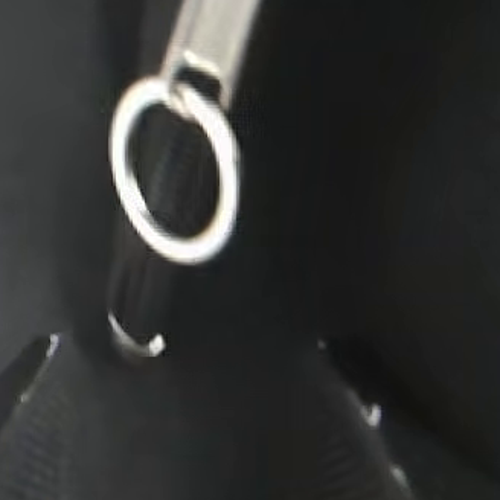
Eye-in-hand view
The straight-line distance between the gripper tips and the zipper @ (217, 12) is 0.06 m.
